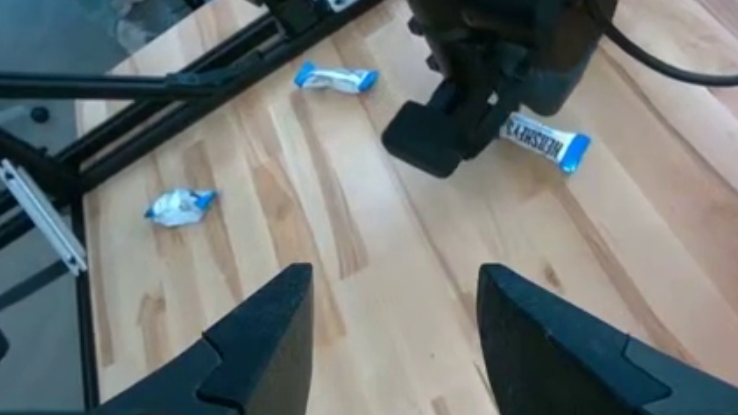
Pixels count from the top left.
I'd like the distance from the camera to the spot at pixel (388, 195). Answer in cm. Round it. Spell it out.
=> fifty-four centimetres
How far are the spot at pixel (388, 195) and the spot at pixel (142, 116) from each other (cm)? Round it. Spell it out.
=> thirty-seven centimetres
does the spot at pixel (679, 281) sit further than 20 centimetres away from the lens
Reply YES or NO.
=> YES
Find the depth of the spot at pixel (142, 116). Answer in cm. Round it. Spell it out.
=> seventy-one centimetres
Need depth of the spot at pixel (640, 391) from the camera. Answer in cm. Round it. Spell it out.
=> six centimetres
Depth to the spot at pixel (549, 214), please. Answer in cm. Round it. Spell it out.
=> forty-seven centimetres
